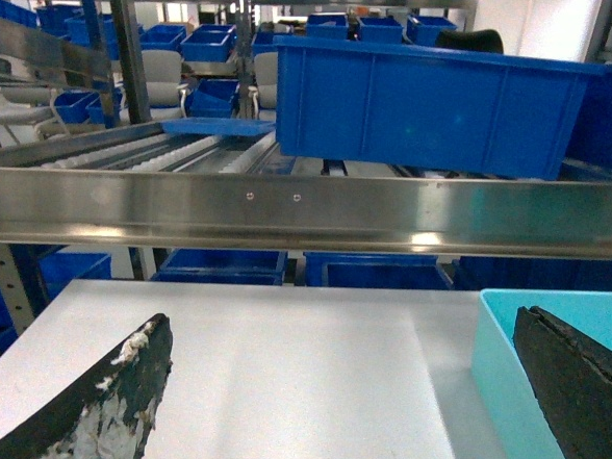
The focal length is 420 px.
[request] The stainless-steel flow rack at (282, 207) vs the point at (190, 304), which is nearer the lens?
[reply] Pretty sure it's the stainless-steel flow rack at (282, 207).
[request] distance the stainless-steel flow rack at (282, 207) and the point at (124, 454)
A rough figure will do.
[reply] About 426 mm.
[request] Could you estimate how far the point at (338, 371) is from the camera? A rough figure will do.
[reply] Approximately 470 mm.
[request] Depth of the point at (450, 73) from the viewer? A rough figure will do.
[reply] That's 606 mm.
